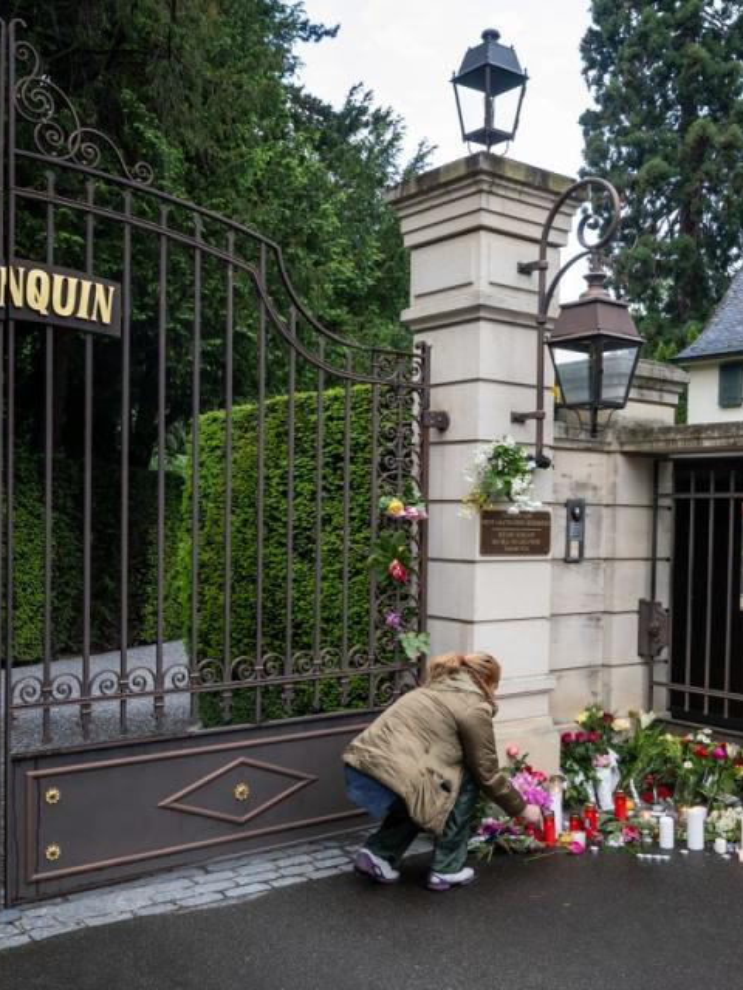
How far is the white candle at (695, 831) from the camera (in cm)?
597.3
